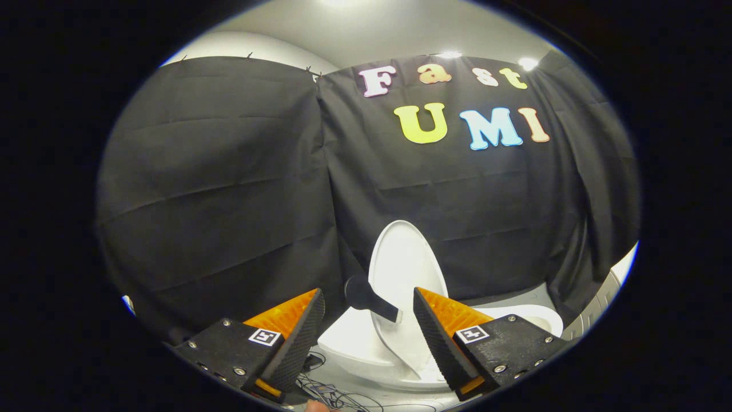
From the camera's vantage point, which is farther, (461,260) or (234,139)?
(461,260)

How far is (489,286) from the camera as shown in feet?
3.348

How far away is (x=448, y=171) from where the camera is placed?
1038 millimetres

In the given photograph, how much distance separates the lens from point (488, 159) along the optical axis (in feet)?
3.136

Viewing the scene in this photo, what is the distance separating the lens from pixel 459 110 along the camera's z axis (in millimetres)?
966

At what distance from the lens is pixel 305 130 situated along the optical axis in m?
0.973

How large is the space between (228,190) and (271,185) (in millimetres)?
221

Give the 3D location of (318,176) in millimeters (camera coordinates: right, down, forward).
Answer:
(-307, -248, 1039)

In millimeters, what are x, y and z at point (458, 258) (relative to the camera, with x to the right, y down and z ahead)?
(558, 329, 1072)

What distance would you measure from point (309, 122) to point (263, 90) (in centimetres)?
40.0

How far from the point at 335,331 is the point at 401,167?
101.9 cm

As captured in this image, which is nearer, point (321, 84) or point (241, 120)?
point (241, 120)

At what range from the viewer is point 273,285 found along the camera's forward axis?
0.718 metres

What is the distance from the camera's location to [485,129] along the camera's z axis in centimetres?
93.2

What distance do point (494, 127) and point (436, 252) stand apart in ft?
3.372

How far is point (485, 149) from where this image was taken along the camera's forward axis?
95.2cm

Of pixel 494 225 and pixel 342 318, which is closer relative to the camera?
pixel 342 318
